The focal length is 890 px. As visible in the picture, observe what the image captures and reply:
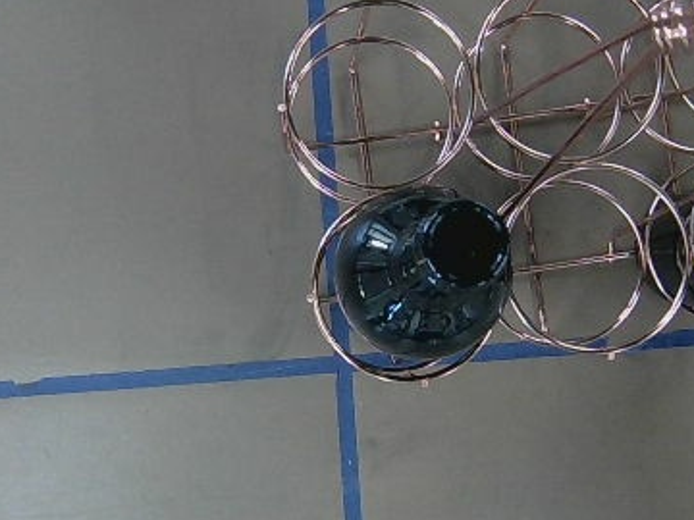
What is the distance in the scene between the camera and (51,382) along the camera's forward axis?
1.670 ft

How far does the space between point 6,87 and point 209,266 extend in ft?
0.510

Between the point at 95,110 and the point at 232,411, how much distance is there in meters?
0.191

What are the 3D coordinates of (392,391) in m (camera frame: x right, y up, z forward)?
(0.026, -0.077, 0.515)

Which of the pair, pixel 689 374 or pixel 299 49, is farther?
pixel 689 374

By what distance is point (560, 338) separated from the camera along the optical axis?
1.698 feet

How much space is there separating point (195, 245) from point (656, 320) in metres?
0.270

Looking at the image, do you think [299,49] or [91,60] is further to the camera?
[91,60]

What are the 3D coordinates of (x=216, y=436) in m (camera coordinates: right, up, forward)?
(-0.075, -0.102, 0.511)

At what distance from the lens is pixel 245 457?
20.09 inches

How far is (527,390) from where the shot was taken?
51.7 centimetres

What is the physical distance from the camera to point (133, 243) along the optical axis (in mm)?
514

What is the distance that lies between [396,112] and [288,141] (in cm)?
6.7

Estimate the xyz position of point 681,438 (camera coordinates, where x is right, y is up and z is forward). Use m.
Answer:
(0.195, -0.104, 0.518)

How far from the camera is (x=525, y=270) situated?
515mm

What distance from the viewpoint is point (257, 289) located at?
51.5 centimetres

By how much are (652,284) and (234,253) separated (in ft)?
0.764

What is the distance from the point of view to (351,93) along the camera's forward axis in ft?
1.713

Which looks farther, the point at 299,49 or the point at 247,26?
the point at 247,26

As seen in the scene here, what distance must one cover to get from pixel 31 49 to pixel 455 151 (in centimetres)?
25.1

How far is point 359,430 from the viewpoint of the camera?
51.3 cm
